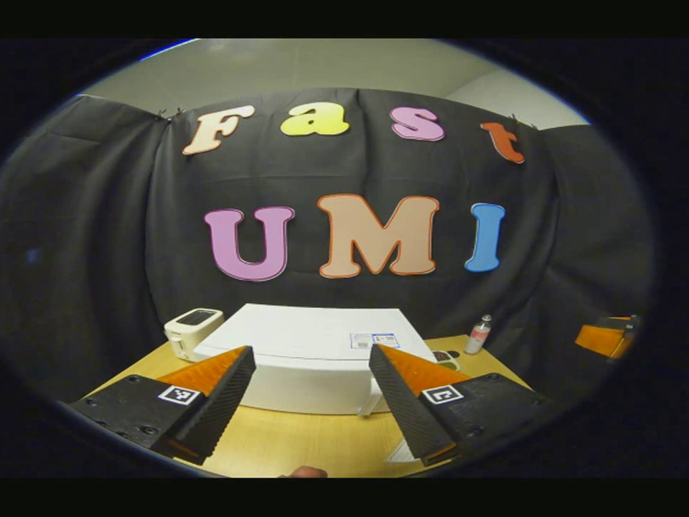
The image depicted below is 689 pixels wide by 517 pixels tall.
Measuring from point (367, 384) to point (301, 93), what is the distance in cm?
96.3

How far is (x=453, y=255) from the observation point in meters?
0.681

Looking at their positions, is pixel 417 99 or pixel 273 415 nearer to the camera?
pixel 273 415

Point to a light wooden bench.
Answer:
[313,445]

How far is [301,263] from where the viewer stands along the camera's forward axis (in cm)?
67.6

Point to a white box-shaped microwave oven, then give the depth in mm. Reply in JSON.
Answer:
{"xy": [313, 352], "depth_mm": 364}

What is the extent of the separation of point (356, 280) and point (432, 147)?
53.4cm

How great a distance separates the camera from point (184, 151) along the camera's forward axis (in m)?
0.616

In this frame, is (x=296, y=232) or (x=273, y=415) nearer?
(x=273, y=415)

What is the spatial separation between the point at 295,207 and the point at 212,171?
0.346m

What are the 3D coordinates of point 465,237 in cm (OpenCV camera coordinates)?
(39.2, -7.7, 66.2)

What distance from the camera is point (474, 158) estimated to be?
567mm

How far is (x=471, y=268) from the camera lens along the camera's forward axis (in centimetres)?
66.1

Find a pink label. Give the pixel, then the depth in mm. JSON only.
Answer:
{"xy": [479, 334], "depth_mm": 597}

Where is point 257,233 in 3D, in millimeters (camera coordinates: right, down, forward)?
(-268, -91, 668)

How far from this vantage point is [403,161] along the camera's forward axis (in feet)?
2.104

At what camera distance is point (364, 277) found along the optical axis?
686 mm

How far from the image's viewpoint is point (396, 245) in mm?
681

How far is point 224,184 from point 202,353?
60.3 centimetres

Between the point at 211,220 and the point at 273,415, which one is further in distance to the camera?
the point at 211,220

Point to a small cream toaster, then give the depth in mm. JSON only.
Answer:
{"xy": [192, 332], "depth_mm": 500}
